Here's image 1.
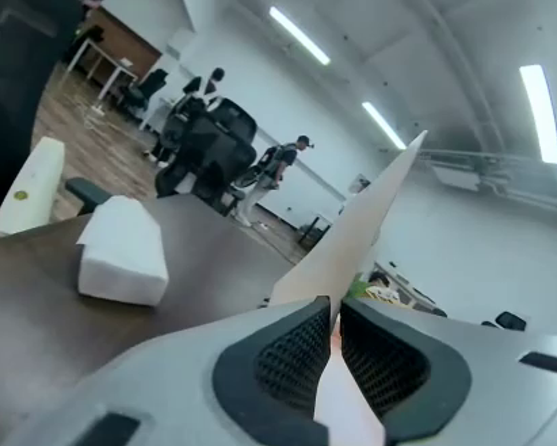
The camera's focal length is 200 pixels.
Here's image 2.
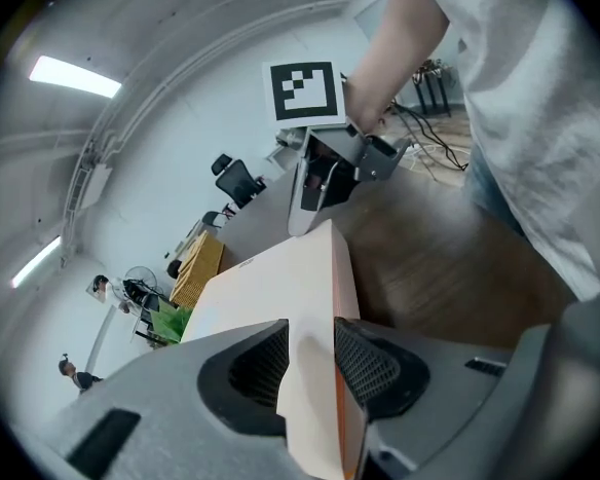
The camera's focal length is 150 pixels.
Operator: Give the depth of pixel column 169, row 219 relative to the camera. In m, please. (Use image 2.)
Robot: 2.72m
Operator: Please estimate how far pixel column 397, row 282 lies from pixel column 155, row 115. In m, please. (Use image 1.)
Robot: 5.14m
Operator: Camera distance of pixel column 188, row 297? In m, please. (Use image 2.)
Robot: 0.38m
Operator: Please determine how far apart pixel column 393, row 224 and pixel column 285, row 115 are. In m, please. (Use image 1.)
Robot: 3.40m
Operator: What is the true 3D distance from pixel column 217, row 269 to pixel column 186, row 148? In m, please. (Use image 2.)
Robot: 3.09m
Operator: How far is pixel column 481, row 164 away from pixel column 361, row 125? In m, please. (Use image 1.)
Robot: 2.86m
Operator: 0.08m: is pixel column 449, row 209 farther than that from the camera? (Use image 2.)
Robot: Yes
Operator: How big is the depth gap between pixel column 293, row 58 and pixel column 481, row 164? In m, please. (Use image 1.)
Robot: 1.41m
